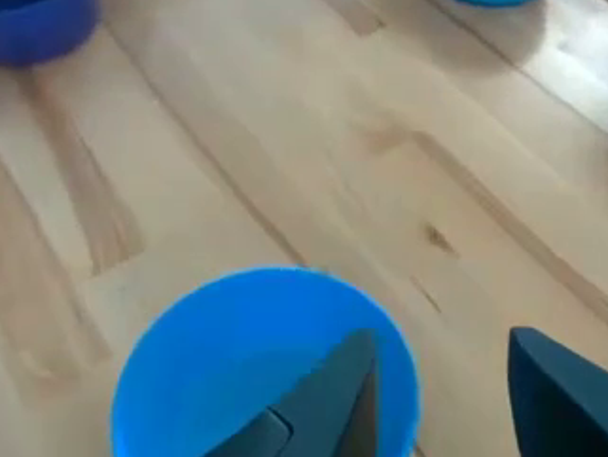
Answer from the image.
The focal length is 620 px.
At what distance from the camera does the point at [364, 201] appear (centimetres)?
The camera is 35.8 cm from the point at [364, 201].

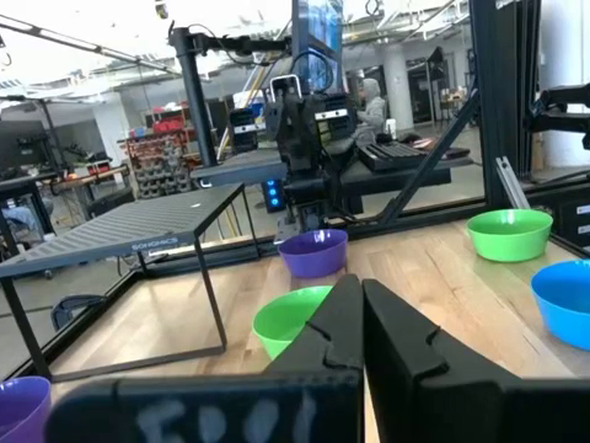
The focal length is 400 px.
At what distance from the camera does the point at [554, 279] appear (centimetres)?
The camera is 39.7 cm from the point at [554, 279].

